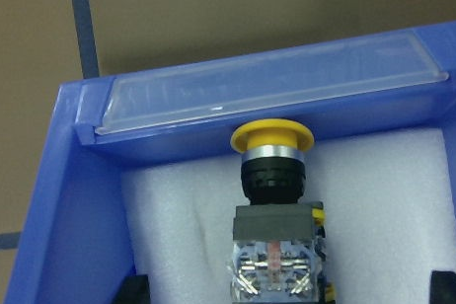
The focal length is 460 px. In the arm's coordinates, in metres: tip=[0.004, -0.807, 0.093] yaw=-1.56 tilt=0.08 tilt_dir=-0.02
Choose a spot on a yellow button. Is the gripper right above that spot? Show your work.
Yellow button: at (274, 211)
Where the gripper would land: (280, 255)
Error right in the image ~ -0.003 m
Error up in the image ~ 0.018 m
Image right, in the arm's axes = (cos(yaw), sin(yaw)) = (cos(-1.56), sin(-1.56)) = (0.011, -1.000)
Image up, in the arm's axes = (-sin(yaw), cos(yaw)) = (1.000, 0.011)
Move = error right * image right + error up * image up = -0.003 * (0.011, -1.000) + 0.018 * (1.000, 0.011) = (0.018, 0.003) m
New position = tip + move = (0.004, -0.807) + (0.018, 0.003) = (0.022, -0.804) m
Distance to move = sqrt(0.018**2 + 0.003**2) = 0.018 m
Lined up (within 0.02 m)? 0.018 < 0.02, so yes
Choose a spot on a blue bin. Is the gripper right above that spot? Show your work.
Blue bin: at (37, 267)
Where the gripper would land: (280, 255)
Error right in the image ~ -0.090 m
Error up in the image ~ 0.006 m, ignoring height (the point only appears below the landing spot because of the viewpoint)
Image right, in the arm's axes = (cos(yaw), sin(yaw)) = (cos(-1.56), sin(-1.56)) = (0.011, -1.000)
Image up, in the arm's axes = (-sin(yaw), cos(yaw)) = (1.000, 0.011)
Move = error right * image right + error up * image up = -0.090 * (0.011, -1.000) + 0.006 * (1.000, 0.011) = (0.005, 0.090) m
New position = tip + move = (0.004, -0.807) + (0.005, 0.090) = (0.009, -0.717) m
Distance to move = sqrt(0.005**2 + 0.090**2) = 0.090 m
Lined up (within 0.02 m)? 0.090 >= 0.02, so no
